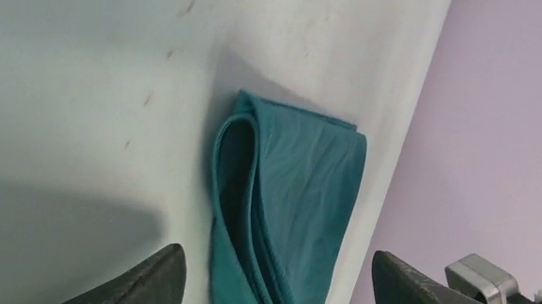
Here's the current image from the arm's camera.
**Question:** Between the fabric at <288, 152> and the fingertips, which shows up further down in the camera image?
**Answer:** In the camera image, the fingertips appear further down.

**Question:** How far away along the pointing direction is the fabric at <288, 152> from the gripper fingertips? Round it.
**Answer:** I'd say 7 centimetres.

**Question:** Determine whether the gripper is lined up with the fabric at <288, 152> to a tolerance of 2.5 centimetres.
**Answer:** yes

